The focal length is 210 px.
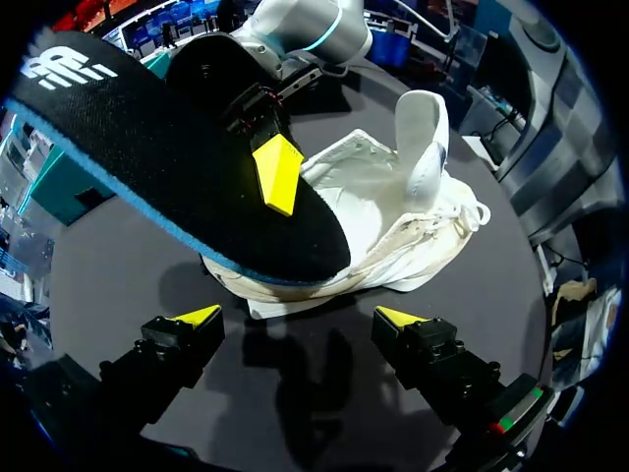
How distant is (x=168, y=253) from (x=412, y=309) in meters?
0.281

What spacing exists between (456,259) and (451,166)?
0.172m

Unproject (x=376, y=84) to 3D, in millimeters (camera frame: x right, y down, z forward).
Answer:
(173, -383, 403)

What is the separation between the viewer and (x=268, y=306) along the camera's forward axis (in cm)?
16.9

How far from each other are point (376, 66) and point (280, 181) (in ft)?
2.278

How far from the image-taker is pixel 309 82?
0.129 meters

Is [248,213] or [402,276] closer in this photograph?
[248,213]

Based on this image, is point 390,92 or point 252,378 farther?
point 390,92

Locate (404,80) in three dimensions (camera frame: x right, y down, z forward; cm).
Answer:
(127.0, -205.2, 195.6)

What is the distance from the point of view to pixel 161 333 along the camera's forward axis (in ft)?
0.175

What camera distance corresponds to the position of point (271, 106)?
0.123m

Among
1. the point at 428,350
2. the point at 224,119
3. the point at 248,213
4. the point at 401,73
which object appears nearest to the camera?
the point at 428,350

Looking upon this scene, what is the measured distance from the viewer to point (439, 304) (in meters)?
0.188

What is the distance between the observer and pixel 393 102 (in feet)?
1.176

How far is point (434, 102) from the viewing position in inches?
3.22

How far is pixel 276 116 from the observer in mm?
118

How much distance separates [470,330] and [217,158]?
28.9 cm

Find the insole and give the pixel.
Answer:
(166,166)
